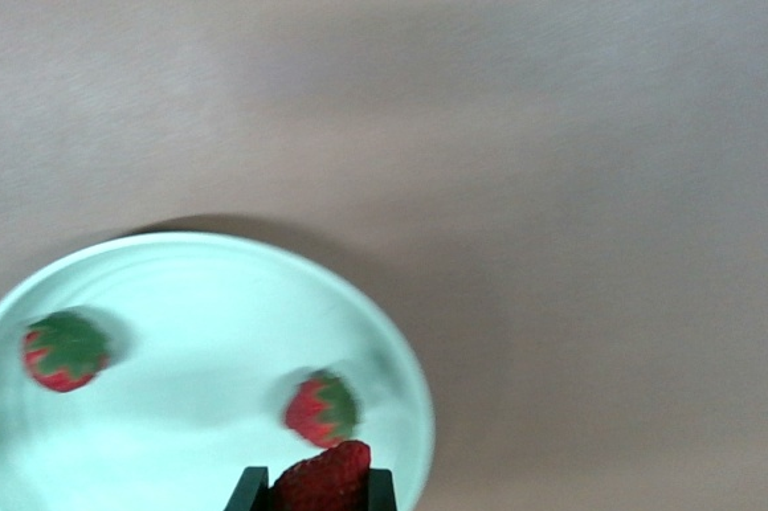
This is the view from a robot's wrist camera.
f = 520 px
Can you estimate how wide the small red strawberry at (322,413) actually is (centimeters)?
3 centimeters
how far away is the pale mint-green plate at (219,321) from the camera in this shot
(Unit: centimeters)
22 centimeters
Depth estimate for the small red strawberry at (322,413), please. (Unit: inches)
8 inches
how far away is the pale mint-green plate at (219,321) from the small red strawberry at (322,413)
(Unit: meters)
0.06 meters
